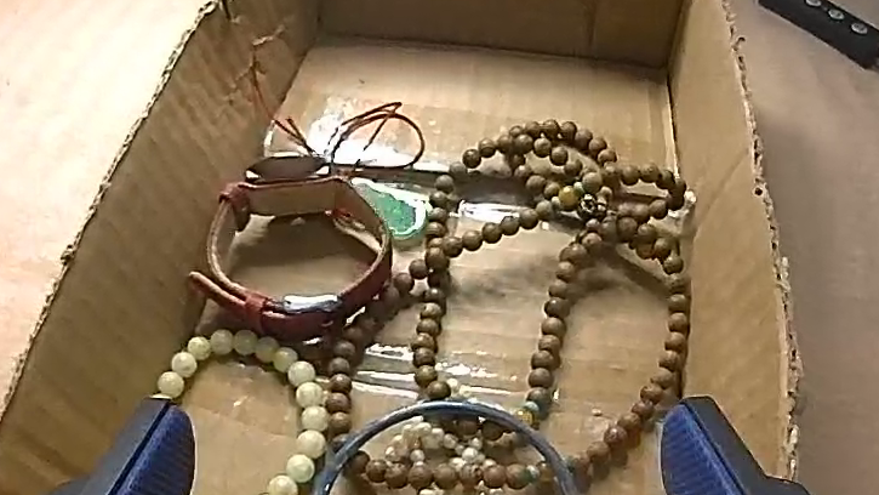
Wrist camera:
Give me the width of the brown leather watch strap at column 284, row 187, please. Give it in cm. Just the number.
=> 6.0
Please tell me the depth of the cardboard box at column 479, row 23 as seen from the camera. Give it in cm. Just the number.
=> 30.8
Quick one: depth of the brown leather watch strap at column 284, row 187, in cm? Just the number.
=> 24.1
